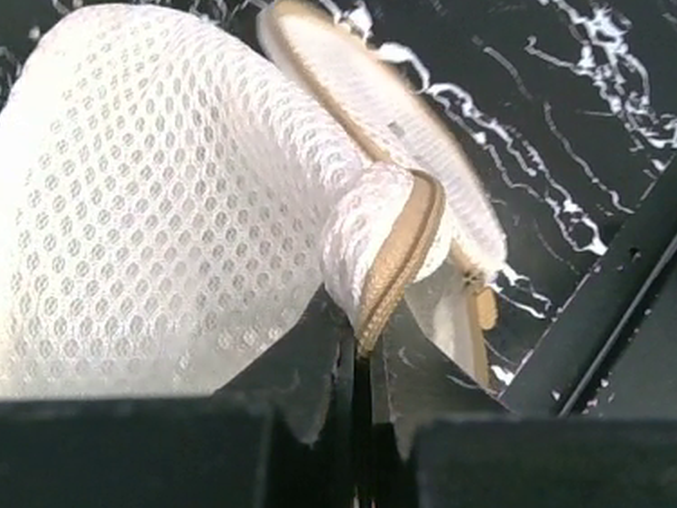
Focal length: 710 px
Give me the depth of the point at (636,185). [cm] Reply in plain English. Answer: Depth: 43.8 centimeters.
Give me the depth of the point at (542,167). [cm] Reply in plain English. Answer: Depth: 41.6 centimeters.
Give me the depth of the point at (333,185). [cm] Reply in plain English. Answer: Depth: 14.5 centimeters.
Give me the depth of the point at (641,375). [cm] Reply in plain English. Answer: Depth: 39.9 centimeters.
